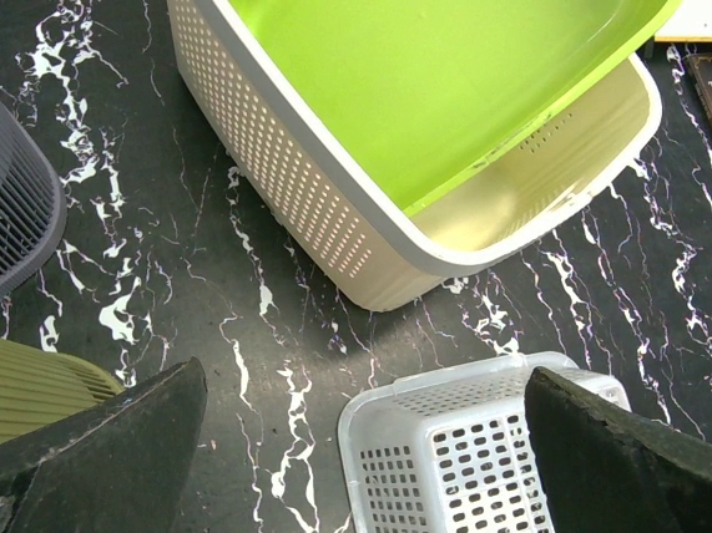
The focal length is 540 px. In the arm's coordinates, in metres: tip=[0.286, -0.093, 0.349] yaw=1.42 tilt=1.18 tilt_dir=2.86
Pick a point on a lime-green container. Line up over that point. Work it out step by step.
Lime-green container: pixel (432, 80)
Spot straight below the gripper: (252, 433)
Offset right in the image ≈ 0.124 m
Offset up in the image ≈ 0.296 m
Image right, in the arm's axes = (cos(yaw), sin(yaw)) = (cos(1.42), sin(1.42)) = (0.150, 0.989)
Image up, in the arm's axes = (-sin(yaw), cos(yaw)) = (-0.989, 0.150)
Move = offset right * image right + offset up * image up = 0.124 * (0.150, 0.989) + 0.296 * (-0.989, 0.150) = (-0.274, 0.167) m
Target = tip + move = (0.286, -0.093) + (-0.274, 0.167) = (0.012, 0.074) m
Length of the move = sqrt((-0.274)^2 + 0.167^2) = 0.321 m
Lined up before moving (within 0.02 m)? 0.321 >= 0.02, so no
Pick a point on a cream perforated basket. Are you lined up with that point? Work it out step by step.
Cream perforated basket: pixel (322, 212)
Spot straight below the gripper: (252, 433)
Offset right in the image ≈ 0.032 m
Offset up in the image ≈ 0.157 m
Image right, in the arm's axes = (cos(yaw), sin(yaw)) = (cos(1.42), sin(1.42)) = (0.150, 0.989)
Image up, in the arm's axes = (-sin(yaw), cos(yaw)) = (-0.989, 0.150)
Move = offset right * image right + offset up * image up = 0.032 * (0.150, 0.989) + 0.157 * (-0.989, 0.150) = (-0.150, 0.055) m
Target = tip + move = (0.286, -0.093) + (-0.150, 0.055) = (0.136, -0.038) m
Length of the move = sqrt((-0.150)^2 + 0.055^2) = 0.160 m
Lined up (within 0.02 m)? 0.160 >= 0.02, so no
